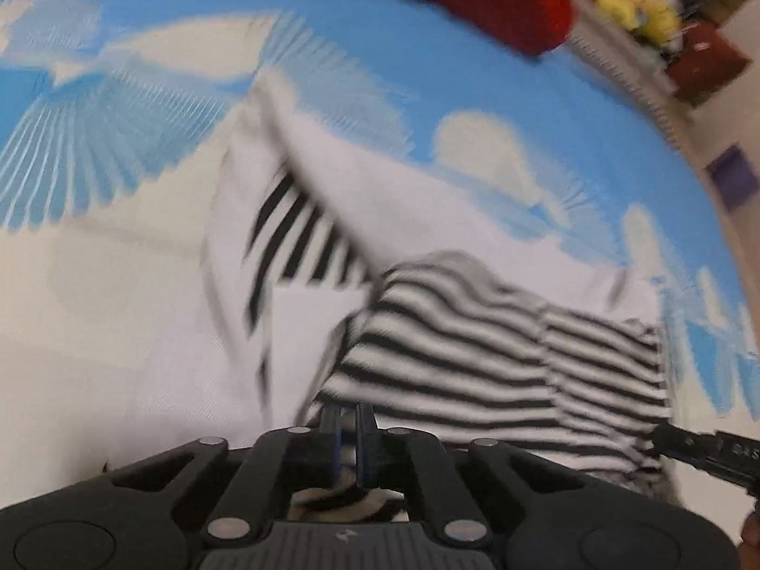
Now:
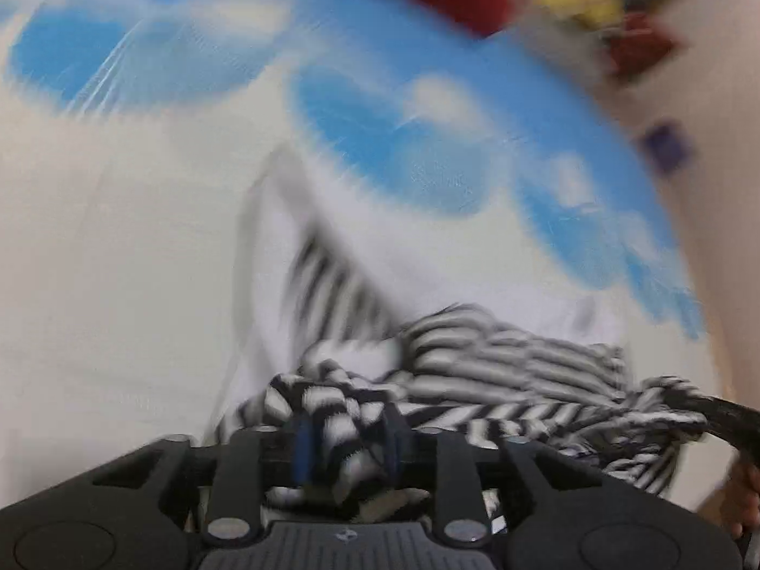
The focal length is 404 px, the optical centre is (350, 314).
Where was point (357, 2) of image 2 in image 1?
[372, 20]
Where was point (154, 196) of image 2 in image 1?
[30, 371]
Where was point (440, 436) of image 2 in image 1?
on the gripper
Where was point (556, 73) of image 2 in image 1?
[614, 96]
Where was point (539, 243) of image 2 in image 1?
hidden
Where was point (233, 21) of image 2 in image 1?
[185, 63]
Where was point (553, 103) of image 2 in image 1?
[613, 136]
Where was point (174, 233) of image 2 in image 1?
[51, 429]
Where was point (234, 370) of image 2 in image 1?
out of view
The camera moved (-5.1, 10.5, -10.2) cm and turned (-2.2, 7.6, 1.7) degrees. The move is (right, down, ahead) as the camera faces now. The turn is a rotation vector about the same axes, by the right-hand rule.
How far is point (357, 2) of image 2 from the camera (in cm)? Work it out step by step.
Same point in image 1: (372, 20)
Lens distortion: too large to triangulate
Estimated depth: about 51.3 cm
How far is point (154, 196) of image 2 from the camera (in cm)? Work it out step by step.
Same point in image 1: (30, 371)
Lens distortion: too large to triangulate
Estimated depth: about 23.4 cm
